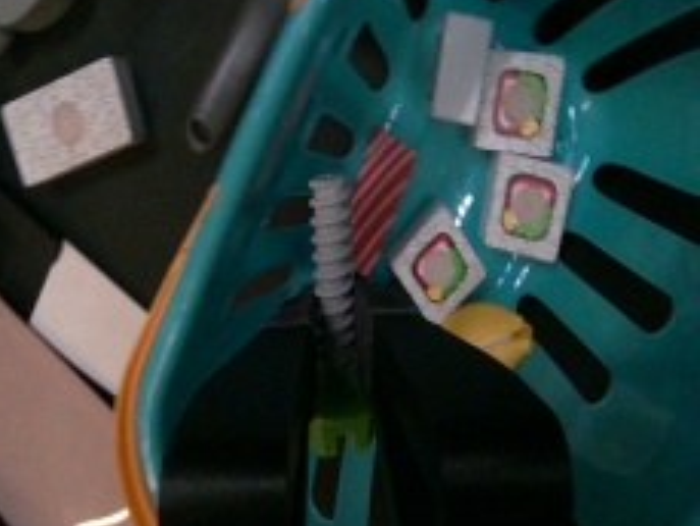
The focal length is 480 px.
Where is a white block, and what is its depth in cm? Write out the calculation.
Location: (93, 114)
Opposite edges: (14, 146), (132, 95)
Size in pixels = √((132 − 14)² + (146 − 95)²) = 129 px
Actual size ≈ 7.1 cm
Depth = focal length × actual size ÷ size in pixels = 480 × 7.1 ÷ 129 = 26.4 cm
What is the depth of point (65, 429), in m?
0.32
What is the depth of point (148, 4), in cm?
26.5
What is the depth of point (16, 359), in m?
0.31
